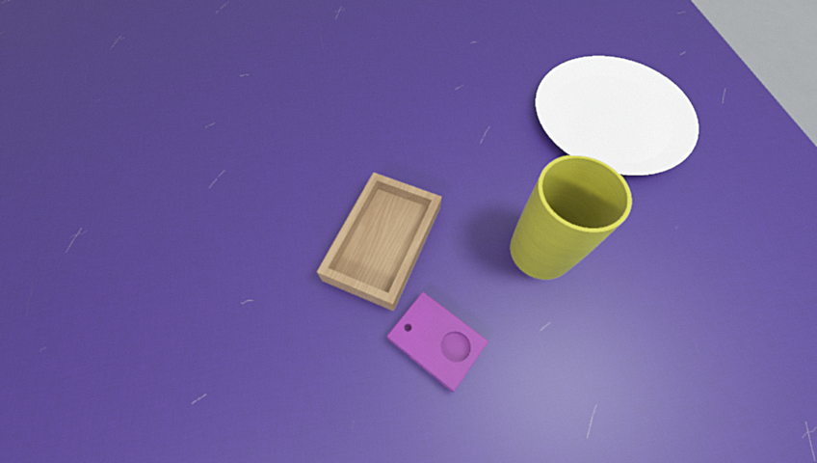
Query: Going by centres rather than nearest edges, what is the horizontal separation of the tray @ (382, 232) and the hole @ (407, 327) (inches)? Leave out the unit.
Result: 3
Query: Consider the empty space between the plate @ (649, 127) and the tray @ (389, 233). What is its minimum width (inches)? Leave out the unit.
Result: 5
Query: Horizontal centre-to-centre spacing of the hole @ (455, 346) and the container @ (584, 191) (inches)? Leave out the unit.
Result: 5
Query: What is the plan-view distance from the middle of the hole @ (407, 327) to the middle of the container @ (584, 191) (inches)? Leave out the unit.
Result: 5
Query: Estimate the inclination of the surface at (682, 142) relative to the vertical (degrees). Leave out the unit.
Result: 65
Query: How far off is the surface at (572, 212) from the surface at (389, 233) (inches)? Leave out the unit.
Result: 6
